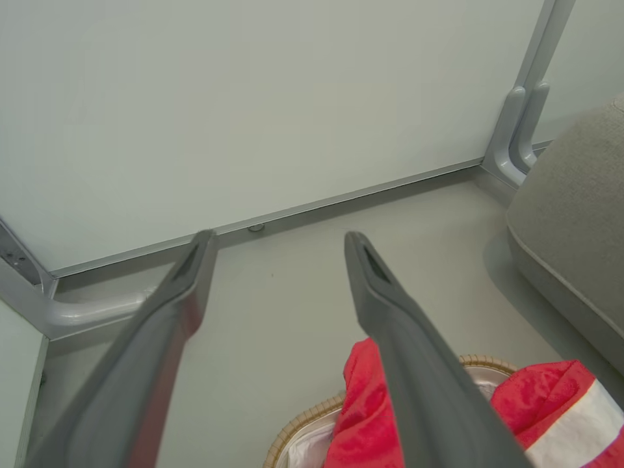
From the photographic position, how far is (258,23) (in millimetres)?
398

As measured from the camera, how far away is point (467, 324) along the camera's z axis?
1.814 ft

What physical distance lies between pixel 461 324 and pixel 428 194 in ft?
1.124

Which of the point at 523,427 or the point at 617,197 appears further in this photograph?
the point at 617,197

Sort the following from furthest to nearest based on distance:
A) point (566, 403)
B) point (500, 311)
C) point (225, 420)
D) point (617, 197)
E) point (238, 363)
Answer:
point (500, 311) > point (238, 363) > point (225, 420) > point (617, 197) > point (566, 403)

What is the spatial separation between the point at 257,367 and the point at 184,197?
30.5 cm

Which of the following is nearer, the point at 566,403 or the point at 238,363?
the point at 566,403

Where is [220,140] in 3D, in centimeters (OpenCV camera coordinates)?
(-14.4, -14.8, 48.4)

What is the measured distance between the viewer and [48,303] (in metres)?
0.411

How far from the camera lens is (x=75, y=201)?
448 millimetres

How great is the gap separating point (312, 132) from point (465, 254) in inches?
15.12

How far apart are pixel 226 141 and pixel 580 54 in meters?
0.739

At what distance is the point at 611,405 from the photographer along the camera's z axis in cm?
29.7

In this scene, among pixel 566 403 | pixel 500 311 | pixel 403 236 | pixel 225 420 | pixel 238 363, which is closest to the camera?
pixel 566 403

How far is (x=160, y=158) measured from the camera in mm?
461

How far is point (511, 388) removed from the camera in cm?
32.2

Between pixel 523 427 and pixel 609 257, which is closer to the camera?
pixel 523 427

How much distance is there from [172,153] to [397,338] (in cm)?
47.7

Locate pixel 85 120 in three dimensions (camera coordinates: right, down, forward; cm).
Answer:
(-30.3, -15.3, 38.3)

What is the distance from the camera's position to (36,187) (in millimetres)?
409

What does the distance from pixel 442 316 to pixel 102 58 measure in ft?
2.063

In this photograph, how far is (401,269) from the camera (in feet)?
2.068

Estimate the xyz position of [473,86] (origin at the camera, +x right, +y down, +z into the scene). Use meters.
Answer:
(0.304, -0.278, 0.617)
